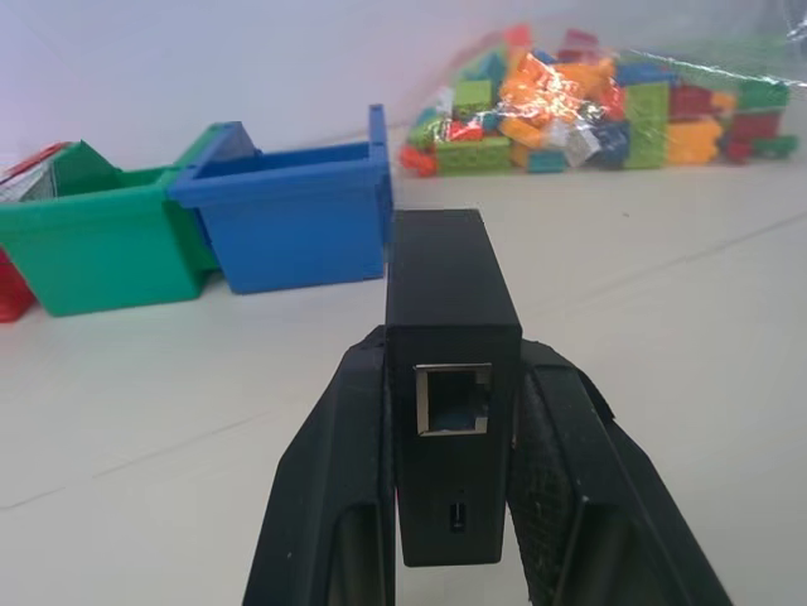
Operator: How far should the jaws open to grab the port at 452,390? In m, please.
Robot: 0.011 metres
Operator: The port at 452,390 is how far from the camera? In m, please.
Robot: 0.077 metres
